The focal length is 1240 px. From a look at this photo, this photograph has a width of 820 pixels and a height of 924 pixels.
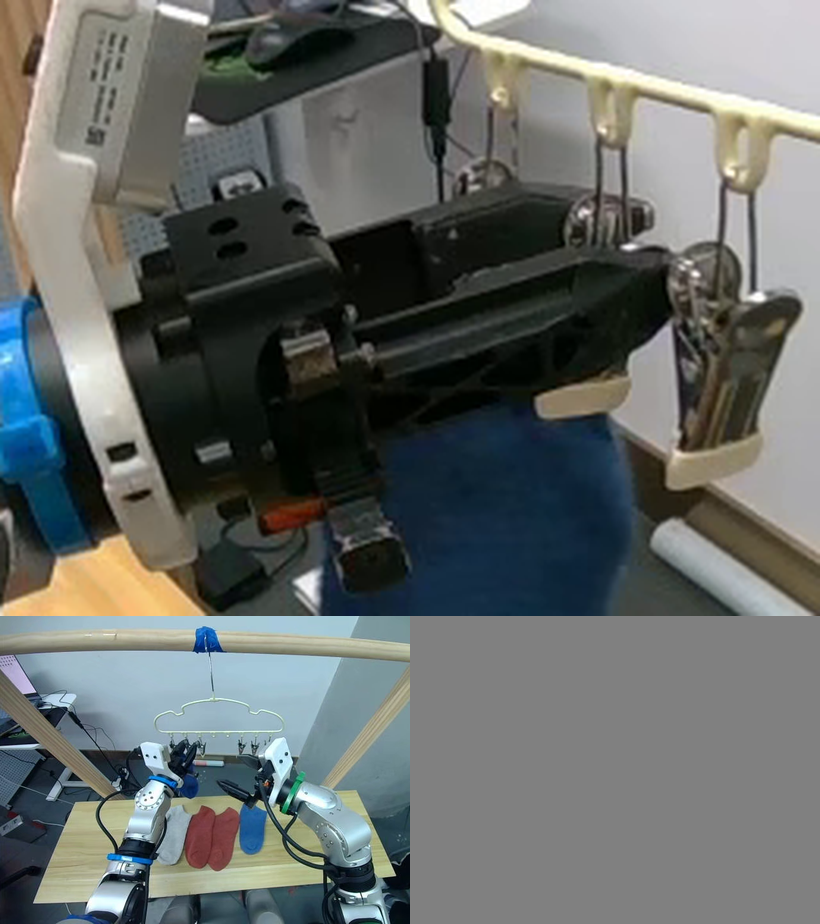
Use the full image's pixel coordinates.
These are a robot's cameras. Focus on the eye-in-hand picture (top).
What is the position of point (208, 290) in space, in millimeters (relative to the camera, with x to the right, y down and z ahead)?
(-36, -3, 220)

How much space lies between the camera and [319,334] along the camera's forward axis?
0.220m

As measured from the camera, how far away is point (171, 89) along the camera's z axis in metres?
0.212

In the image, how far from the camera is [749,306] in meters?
0.236

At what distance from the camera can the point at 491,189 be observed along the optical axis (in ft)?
0.890

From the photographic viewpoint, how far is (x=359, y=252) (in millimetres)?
263

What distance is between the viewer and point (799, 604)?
4.302 ft

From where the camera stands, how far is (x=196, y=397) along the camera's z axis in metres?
0.221

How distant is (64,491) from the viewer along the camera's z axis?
0.223 m

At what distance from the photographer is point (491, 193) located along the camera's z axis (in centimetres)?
26.9
